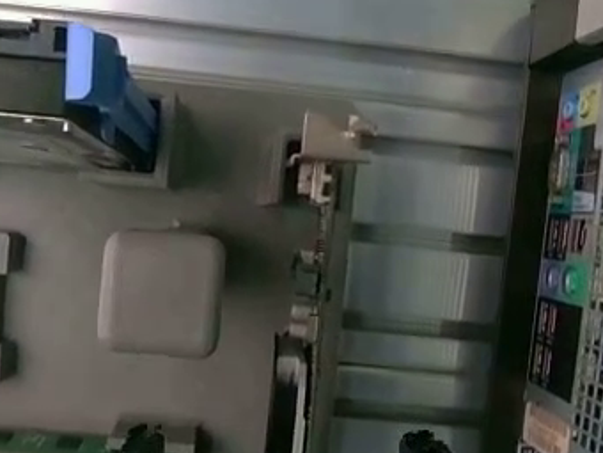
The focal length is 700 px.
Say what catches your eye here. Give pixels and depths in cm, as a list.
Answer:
- gpu [289, 427]: 23.2 cm

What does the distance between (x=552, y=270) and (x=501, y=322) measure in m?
0.031

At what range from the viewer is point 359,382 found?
320 mm

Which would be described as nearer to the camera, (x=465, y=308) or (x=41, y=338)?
(x=41, y=338)

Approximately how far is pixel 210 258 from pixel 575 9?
0.185 metres

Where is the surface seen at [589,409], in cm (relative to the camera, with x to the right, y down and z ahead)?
(10.5, 6.7, 26.0)

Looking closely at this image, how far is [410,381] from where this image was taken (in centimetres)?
32.2

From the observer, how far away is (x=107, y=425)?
30.2cm

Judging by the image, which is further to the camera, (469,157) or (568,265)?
(469,157)

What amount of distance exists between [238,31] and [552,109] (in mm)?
139

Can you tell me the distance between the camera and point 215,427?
308mm

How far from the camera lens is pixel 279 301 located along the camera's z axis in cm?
31.0

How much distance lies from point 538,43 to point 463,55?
3.3cm

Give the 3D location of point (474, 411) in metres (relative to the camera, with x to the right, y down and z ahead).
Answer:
(0.079, 0.085, 0.324)

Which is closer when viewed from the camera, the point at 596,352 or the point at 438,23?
the point at 596,352

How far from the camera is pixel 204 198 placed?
30.4cm

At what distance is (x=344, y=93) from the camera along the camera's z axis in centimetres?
31.5

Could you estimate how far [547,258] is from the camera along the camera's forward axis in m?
0.301
